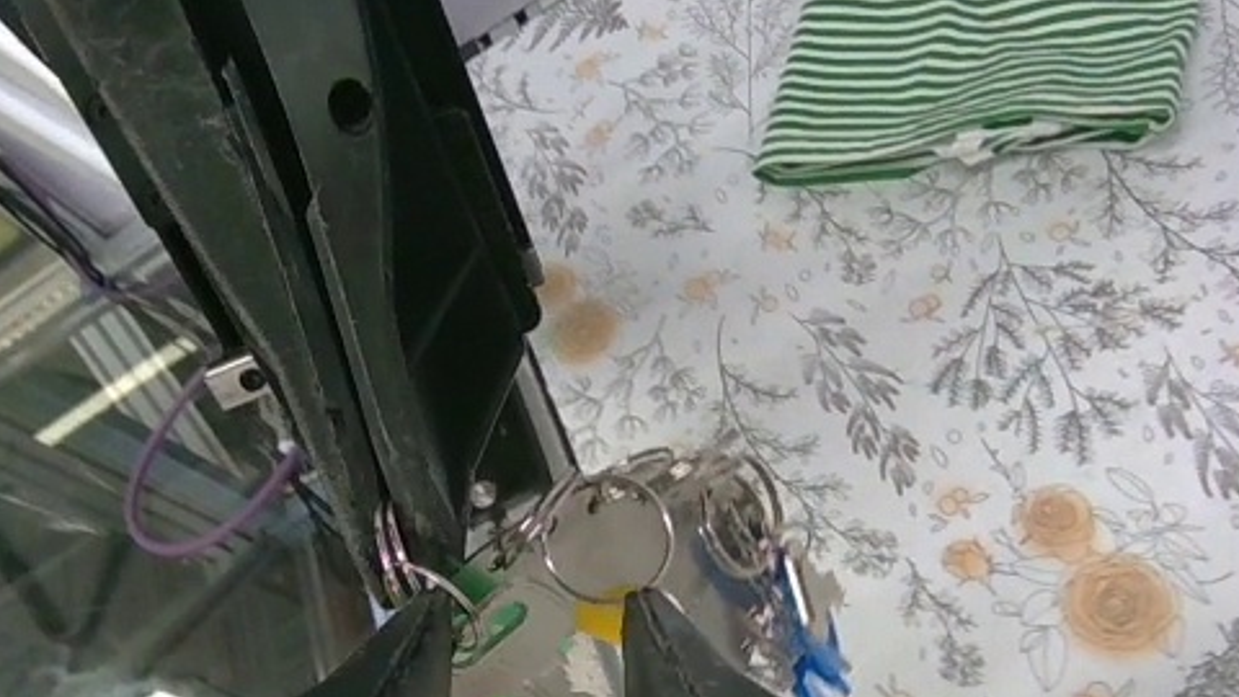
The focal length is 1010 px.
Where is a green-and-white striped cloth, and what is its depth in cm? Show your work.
Position in the image: (1002, 3)
Opposite edges: (801, 18), (1196, 18)
Span in the image = 1196 - 801 = 395 px
Actual span ≈ 18.9 cm
Distance from the camera = focal length * actual span / span in the image = 1010 * 18.9 / 395 = 48.3 cm
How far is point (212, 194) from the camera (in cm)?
17.1
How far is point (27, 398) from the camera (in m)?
0.760
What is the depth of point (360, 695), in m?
0.100
